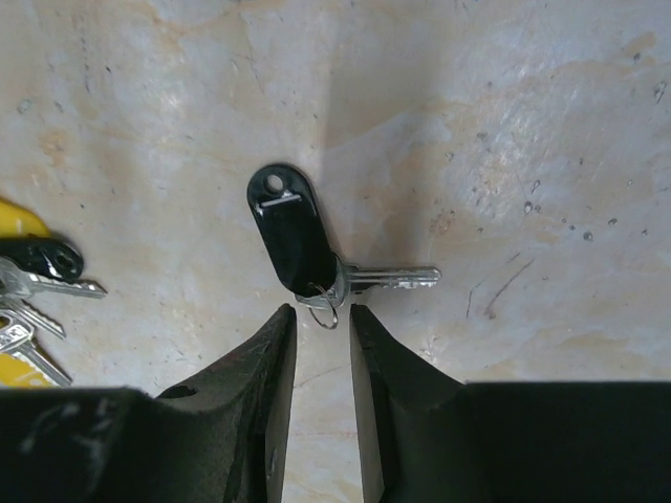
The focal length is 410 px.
what depth is the table @ (545, 127) at
I need it in centimetres. A rough figure will do. Digits only.

11

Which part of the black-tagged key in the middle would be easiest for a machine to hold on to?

the flat black tag

Which of these two is further from the camera: the black-tagged key @ (290, 236), pixel (502, 94)?

black-tagged key @ (290, 236)

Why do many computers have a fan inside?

to keep the parts cool

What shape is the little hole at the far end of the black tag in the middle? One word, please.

round

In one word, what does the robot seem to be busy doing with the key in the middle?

grasping

How far is pixel (40, 197) from me, looking through this camera in centimetres? A rough figure will do. Digits only.

15

When you look at this picture and think about how far things are from the camera, which would you say is nearer, pixel (113, 235) or pixel (658, 220)?

pixel (658, 220)

